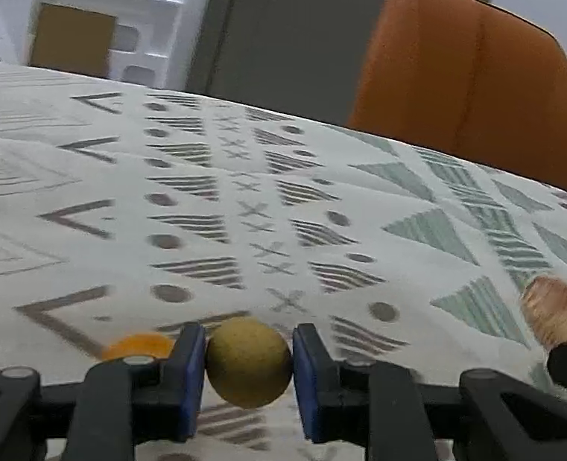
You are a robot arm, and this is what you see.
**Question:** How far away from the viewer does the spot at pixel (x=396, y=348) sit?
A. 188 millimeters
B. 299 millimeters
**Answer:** B.

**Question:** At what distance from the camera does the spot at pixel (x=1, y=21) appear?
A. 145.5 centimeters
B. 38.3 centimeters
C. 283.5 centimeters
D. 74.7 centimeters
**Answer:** A.

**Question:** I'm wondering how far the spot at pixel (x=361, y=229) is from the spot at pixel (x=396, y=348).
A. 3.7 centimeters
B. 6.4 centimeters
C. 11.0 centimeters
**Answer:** C.

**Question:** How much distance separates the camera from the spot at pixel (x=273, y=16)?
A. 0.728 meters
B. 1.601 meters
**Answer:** B.

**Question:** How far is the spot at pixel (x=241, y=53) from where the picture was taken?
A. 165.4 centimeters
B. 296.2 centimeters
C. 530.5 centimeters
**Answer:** A.

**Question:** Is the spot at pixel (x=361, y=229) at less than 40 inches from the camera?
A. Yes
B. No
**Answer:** A.

